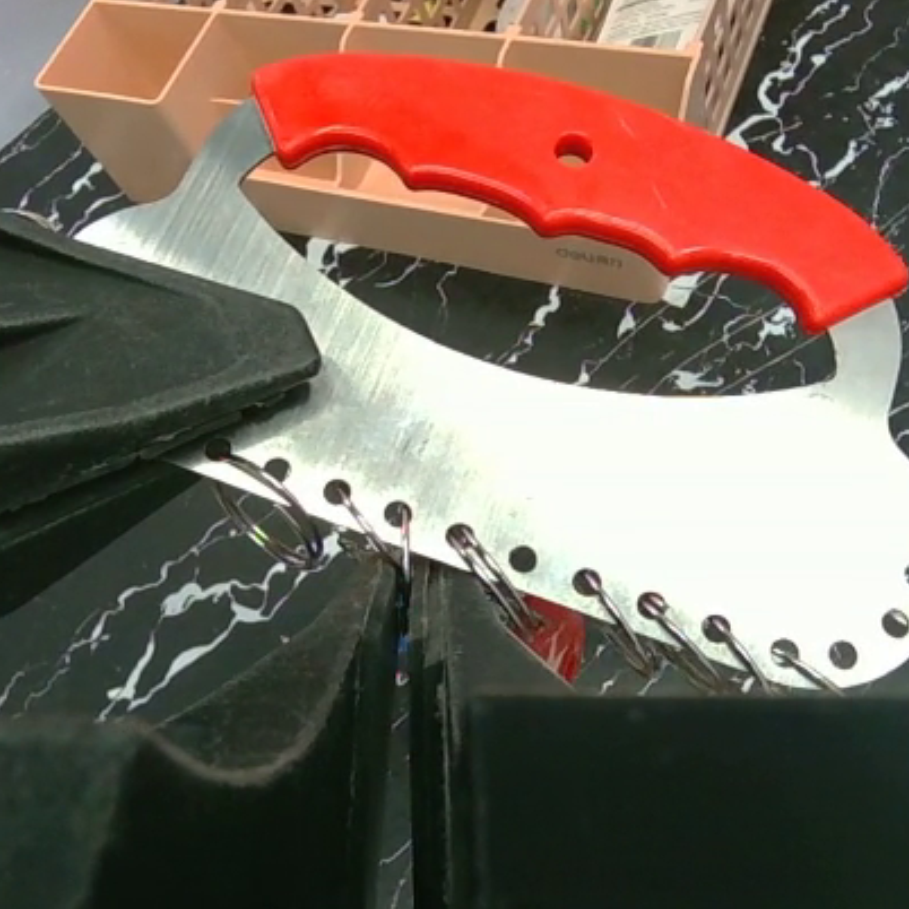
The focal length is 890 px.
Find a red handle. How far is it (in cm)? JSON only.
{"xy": [582, 161], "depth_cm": 15.6}
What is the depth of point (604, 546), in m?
0.132
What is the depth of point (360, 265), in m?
0.465
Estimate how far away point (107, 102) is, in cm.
43.6
